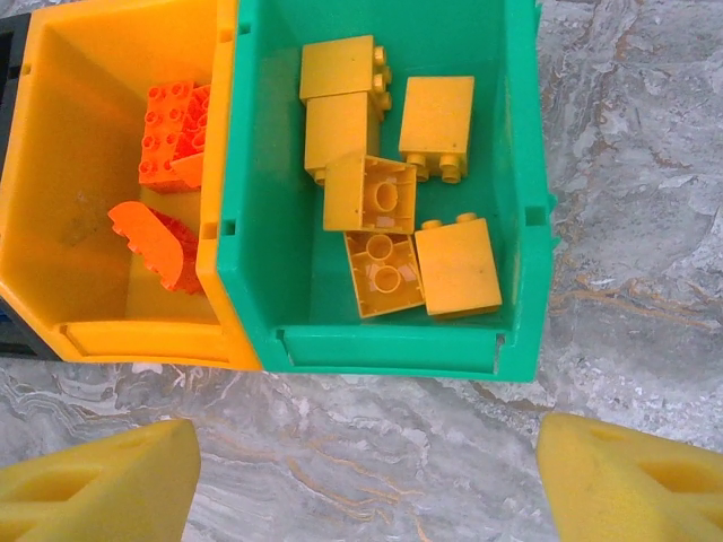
Operator: Measured from the gripper's fingertips, which is farther: the yellow lego at (437, 102) or the green bin at (285, 273)?
Robot: yellow lego
Operator: Relative to the yellow-orange bin at (86, 294), is the gripper positioned on the left or the right in this image?
Robot: right
Operator: gripper goes 8.4 cm forward, fingertips short of the yellow-orange bin at (86, 294)?
Robot: yes
Operator: Regarding the picture, is the yellow lego at (437, 102) down or up from the yellow-orange bin at (86, 294)?
Robot: up
